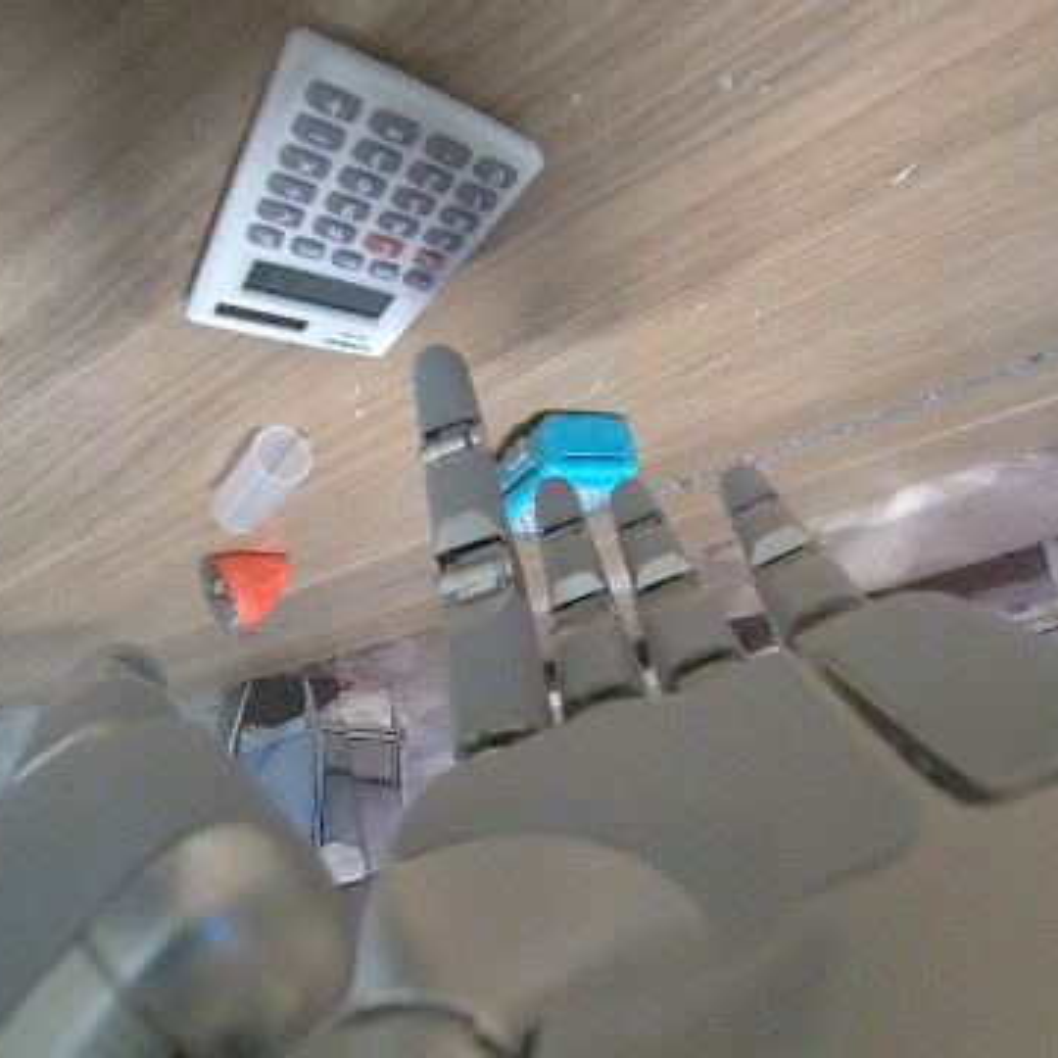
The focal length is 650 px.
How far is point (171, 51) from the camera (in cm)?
11.4
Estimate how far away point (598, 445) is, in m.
0.293
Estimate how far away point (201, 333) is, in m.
0.189
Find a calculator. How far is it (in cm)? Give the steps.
Pixel: (380, 174)
Edges: (237, 170), (463, 261)
Span in the image = √((463 - 237)² + (261 - 170)²) = 244 px
Real span ≈ 5.5 cm
Depth = focal length × real span / span in the image = 650 × 5.5 / 244 = 14.7 cm
